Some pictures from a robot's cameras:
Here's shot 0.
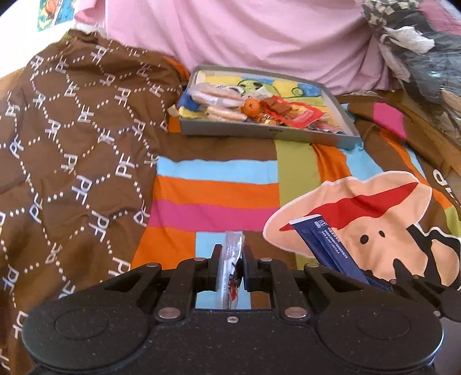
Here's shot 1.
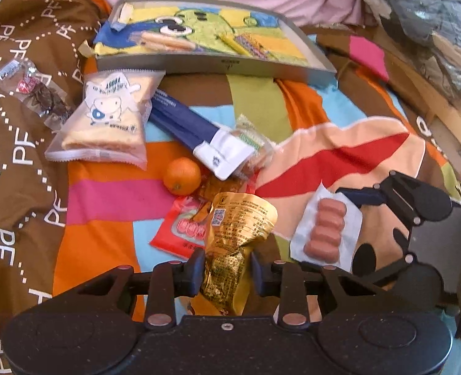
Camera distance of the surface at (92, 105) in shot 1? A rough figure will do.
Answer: 18 cm
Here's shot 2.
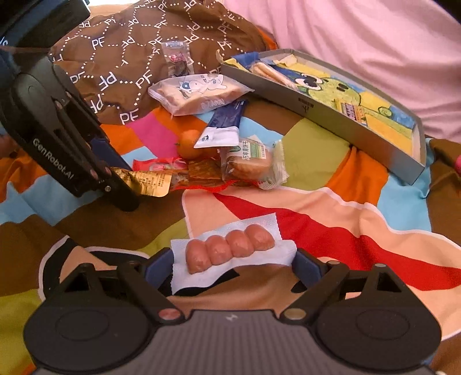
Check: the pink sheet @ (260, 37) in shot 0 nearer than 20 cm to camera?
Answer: no
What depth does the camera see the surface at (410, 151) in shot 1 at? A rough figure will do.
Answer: 26 cm
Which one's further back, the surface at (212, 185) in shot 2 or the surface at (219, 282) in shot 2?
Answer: the surface at (212, 185) in shot 2
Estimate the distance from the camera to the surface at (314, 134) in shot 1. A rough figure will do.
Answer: 30 cm
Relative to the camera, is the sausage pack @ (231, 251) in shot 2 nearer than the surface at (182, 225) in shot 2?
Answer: yes
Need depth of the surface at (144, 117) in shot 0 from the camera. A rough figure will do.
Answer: 32 cm
